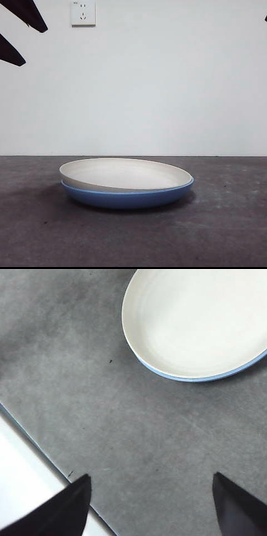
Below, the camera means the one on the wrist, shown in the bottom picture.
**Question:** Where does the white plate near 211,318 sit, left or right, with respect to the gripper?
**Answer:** My answer: right.

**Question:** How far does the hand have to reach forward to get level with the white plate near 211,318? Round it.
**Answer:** About 26 centimeters along the axis.

